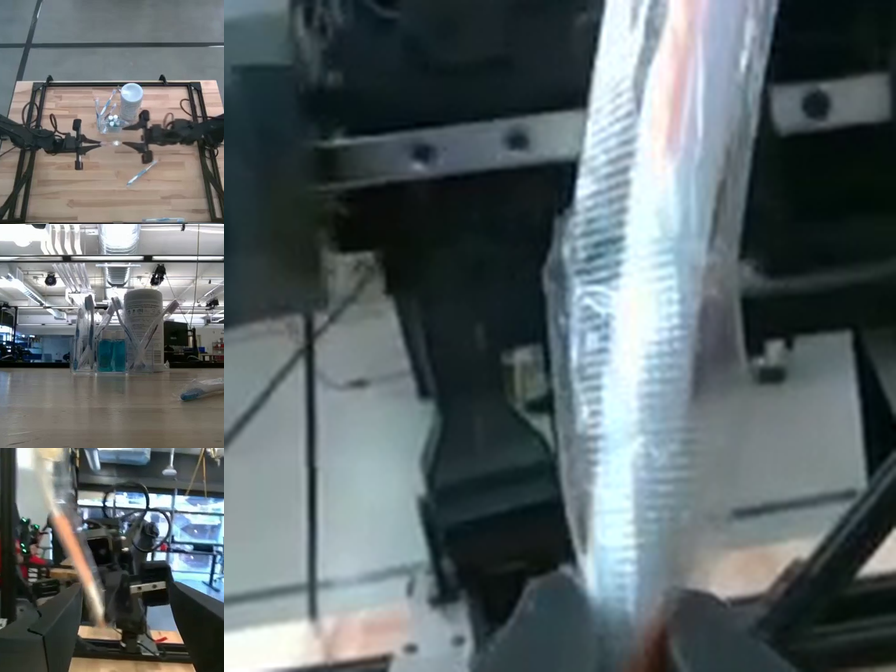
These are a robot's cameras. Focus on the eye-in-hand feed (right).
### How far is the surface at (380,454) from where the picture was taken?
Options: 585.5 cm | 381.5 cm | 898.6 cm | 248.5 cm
381.5 cm

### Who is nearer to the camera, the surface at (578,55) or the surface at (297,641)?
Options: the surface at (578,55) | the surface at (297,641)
the surface at (578,55)

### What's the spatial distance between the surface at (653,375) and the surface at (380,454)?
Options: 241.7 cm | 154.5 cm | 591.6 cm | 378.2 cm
378.2 cm

